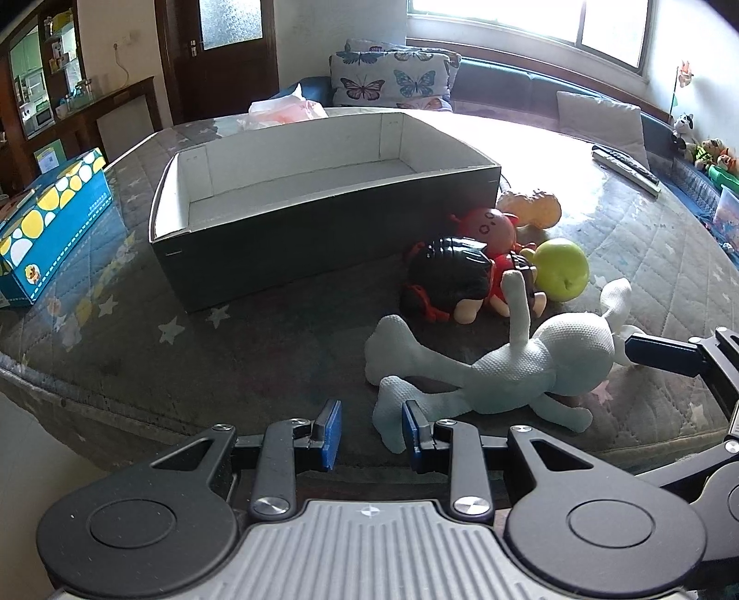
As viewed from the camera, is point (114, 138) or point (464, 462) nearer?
point (464, 462)

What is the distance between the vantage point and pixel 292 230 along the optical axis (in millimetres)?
222

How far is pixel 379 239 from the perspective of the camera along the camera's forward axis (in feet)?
0.862

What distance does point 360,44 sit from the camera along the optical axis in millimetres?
1382

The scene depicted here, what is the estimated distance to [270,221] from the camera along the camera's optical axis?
20.9cm

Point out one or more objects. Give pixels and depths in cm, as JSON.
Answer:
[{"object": "red round toy", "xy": [489, 226], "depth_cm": 23.9}, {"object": "plastic bag", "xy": [287, 110], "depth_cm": 42.5}, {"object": "pale plush rabbit", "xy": [530, 364], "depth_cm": 17.5}, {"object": "orange toy", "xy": [530, 207], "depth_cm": 29.6}, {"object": "green apple", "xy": [560, 267], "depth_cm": 22.6}, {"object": "remote", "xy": [623, 168], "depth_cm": 47.5}]

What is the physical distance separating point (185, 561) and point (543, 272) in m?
0.261

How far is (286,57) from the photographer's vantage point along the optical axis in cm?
157.6

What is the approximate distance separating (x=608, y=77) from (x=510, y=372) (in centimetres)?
305.7

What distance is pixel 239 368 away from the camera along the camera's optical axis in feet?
0.693

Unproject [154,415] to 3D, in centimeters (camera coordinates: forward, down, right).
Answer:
(18.4, 6.0, -14.1)

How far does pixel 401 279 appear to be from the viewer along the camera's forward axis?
0.266 meters

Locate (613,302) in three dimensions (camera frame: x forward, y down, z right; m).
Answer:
(0.196, -0.015, 0.169)

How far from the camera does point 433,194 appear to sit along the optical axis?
0.814ft

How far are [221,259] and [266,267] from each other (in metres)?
0.034

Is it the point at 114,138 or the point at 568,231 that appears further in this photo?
the point at 114,138

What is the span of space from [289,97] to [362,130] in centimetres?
16.7

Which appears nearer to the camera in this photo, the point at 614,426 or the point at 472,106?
the point at 614,426
